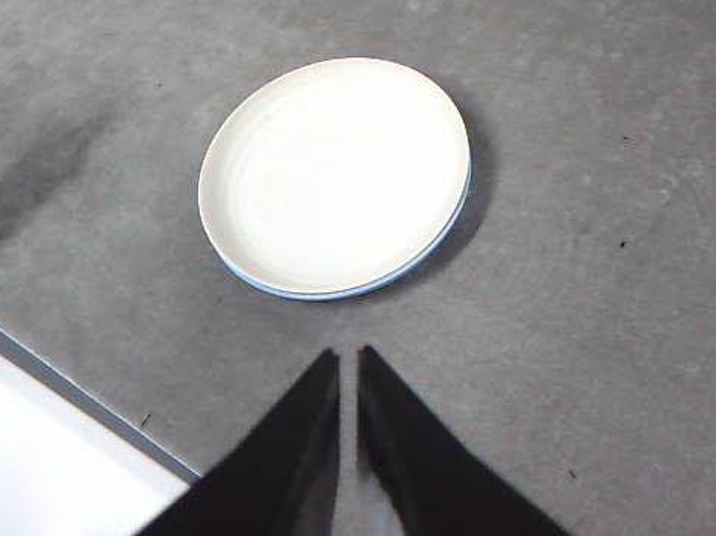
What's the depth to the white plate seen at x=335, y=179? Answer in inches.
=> 20.3 in
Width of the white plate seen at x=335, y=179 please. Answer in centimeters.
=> 20.1 cm
